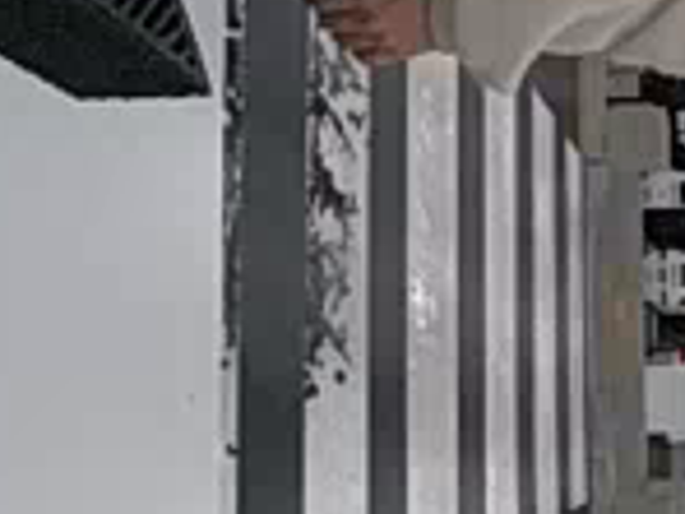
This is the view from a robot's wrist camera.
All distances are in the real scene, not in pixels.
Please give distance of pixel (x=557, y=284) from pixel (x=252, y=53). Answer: About 11.3 feet
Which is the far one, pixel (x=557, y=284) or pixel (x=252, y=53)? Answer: Pixel (x=557, y=284)
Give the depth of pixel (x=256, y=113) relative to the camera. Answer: About 7.8 feet
